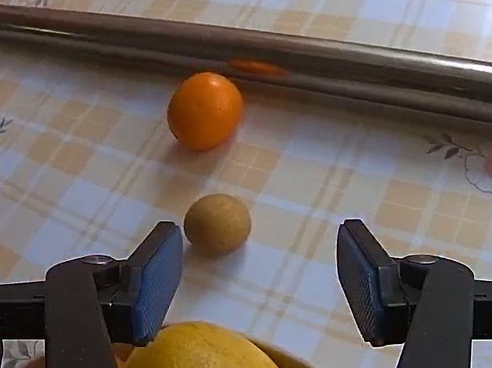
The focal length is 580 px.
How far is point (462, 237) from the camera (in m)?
0.22
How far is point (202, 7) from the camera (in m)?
0.39
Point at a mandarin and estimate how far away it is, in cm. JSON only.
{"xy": [204, 111], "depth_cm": 27.8}
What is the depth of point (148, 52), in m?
0.34
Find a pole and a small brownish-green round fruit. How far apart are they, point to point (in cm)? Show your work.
Pole: pixel (439, 71), depth ~ 25.4 cm
Small brownish-green round fruit: pixel (217, 224), depth ~ 23.9 cm
Offset in the image plane ~ 11.9 cm
Depth offset = 25.4 - 23.9 = 1.5 cm
Distance = sqrt(offset in the image plane**2 + depth offset**2) = sqrt(11.9**2 + 1.5**2) = 12.0 cm
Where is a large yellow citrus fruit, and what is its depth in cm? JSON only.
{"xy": [200, 361], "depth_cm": 16.2}
